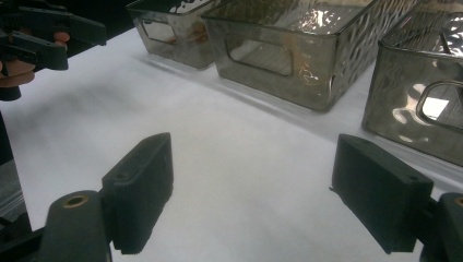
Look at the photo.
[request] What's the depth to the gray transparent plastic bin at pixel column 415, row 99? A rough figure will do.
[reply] around 154 mm
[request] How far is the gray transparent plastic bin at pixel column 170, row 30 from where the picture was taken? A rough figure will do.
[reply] around 313 mm
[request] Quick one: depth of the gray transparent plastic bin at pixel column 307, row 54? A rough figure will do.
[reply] around 190 mm
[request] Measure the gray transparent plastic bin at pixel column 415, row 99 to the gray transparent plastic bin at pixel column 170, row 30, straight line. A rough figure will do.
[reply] around 280 mm
